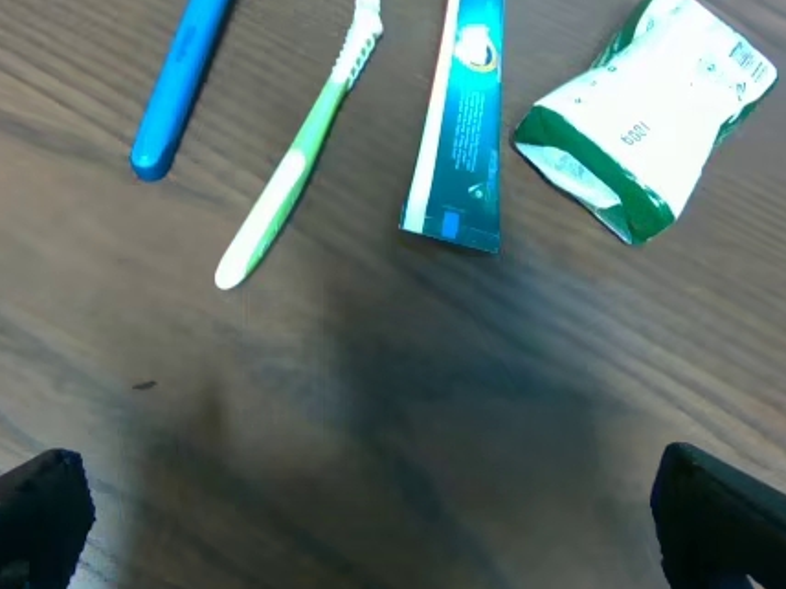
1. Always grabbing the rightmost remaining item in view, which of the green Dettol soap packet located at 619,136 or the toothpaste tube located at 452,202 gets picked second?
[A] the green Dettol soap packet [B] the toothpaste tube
B
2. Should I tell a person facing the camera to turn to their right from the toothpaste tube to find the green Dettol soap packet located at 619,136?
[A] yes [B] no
B
